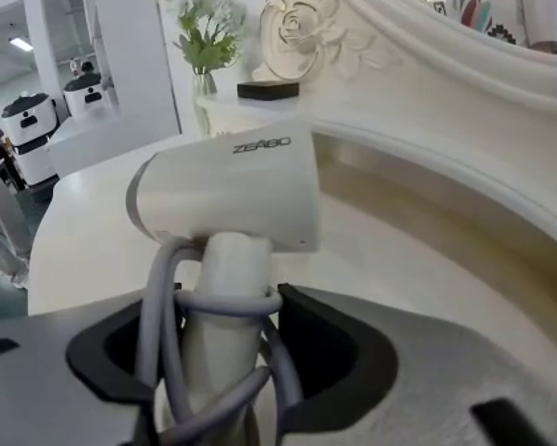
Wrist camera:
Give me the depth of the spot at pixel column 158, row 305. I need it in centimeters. 7.1 cm
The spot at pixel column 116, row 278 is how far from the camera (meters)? 0.137 m
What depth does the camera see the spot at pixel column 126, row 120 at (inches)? 23.7 in
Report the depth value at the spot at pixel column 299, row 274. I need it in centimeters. 16.2 cm
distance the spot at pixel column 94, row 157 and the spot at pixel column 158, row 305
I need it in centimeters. 93.9 cm
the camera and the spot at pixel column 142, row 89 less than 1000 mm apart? yes
